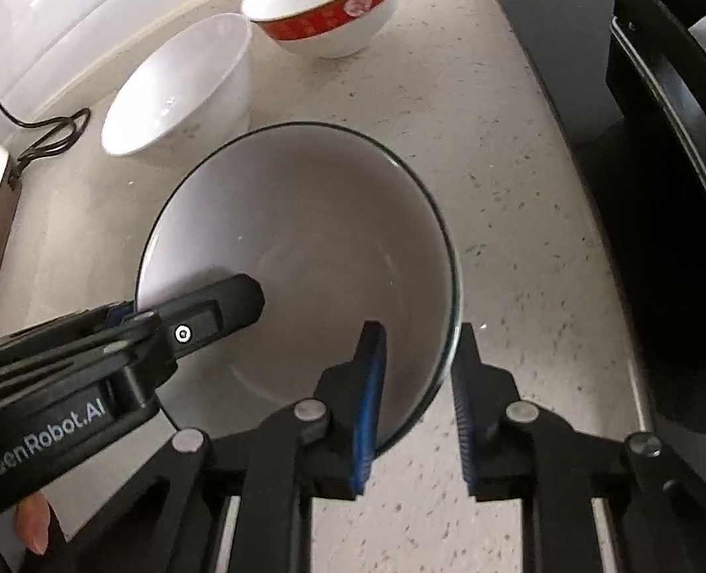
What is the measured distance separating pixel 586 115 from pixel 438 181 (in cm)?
7.5

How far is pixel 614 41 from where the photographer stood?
15.4 cm

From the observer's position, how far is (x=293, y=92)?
0.217 m

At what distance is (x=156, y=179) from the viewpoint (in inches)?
9.22

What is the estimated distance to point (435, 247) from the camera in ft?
0.356

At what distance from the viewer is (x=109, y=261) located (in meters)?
0.222

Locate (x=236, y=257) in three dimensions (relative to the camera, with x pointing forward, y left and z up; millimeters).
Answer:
(151, 45, 10)

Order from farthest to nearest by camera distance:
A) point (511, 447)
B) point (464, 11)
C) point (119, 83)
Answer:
point (119, 83), point (464, 11), point (511, 447)

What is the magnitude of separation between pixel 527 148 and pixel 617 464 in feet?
0.440

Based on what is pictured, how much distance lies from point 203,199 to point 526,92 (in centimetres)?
15.0

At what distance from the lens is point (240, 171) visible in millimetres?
133

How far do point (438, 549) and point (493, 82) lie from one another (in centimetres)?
20.1

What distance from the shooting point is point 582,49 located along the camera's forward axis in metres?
0.159

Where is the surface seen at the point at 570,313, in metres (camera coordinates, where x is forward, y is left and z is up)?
(0.125, -0.074, -0.011)

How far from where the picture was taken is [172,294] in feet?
0.468

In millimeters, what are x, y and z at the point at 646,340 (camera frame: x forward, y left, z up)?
(110, -97, -21)

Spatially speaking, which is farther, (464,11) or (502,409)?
(464,11)

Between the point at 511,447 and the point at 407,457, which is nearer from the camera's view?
the point at 511,447

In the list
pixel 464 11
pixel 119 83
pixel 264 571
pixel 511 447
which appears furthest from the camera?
pixel 119 83

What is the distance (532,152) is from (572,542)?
0.489 ft

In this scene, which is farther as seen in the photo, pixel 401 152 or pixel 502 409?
pixel 401 152

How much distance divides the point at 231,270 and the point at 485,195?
103 millimetres

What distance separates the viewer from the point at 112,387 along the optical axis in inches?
4.29
